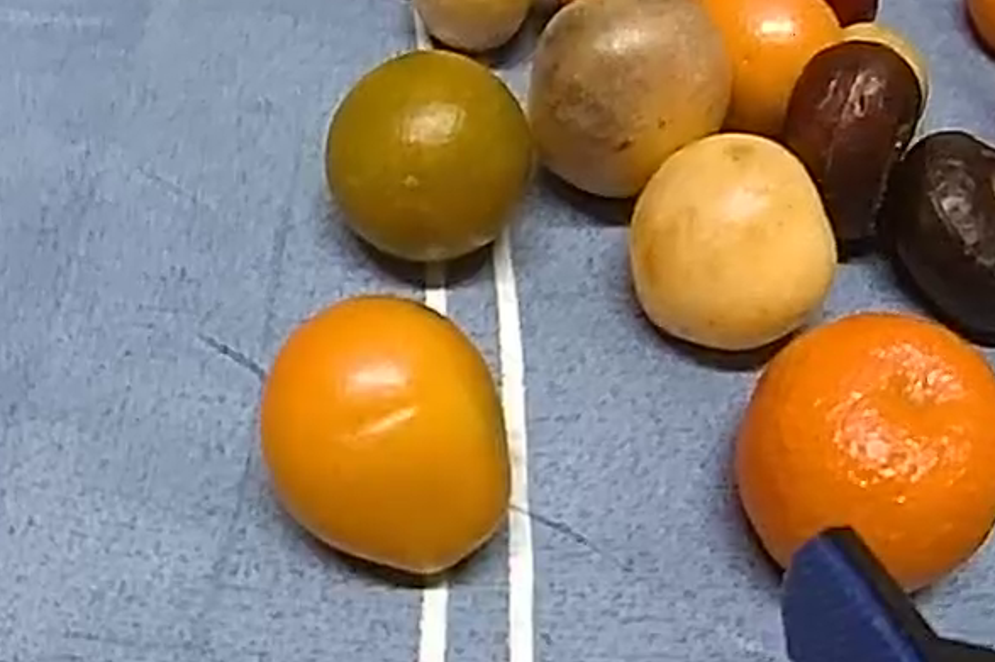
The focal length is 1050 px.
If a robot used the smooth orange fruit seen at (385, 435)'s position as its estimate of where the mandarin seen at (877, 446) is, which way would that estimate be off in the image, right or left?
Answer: left
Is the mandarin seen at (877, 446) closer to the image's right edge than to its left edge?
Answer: yes
